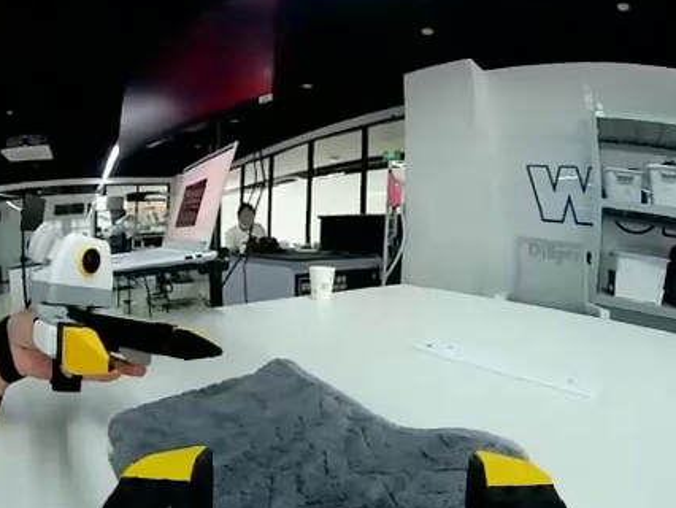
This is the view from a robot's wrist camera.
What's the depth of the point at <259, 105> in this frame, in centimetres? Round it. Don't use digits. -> Fifty-eight centimetres
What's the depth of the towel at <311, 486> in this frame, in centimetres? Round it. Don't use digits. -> Fifteen centimetres
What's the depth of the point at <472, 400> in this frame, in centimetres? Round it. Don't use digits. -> Thirty-two centimetres
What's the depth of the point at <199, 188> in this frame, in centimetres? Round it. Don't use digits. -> Seventy-seven centimetres
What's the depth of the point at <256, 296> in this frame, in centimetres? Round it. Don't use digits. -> Two hundred fifty-six centimetres
